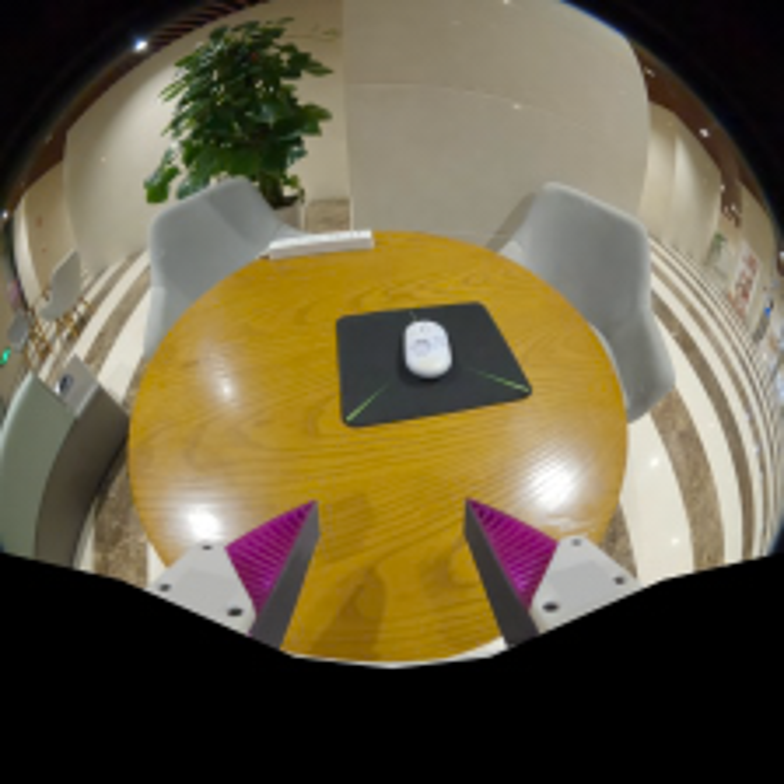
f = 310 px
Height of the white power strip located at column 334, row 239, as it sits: 3.0 centimetres
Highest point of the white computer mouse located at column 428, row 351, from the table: 2.9 centimetres
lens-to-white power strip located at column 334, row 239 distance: 59.4 centimetres
